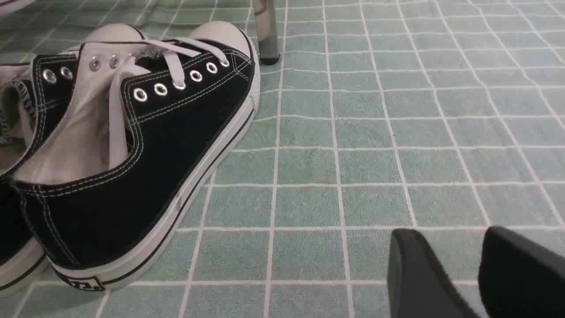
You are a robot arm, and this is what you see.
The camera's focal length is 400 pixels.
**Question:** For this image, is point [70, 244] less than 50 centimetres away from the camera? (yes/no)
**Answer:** yes

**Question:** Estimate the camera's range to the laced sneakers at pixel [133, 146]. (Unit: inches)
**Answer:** 9.9

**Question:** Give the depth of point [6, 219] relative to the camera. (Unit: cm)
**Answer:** 22.7

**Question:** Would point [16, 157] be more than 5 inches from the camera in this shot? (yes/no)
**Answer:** yes

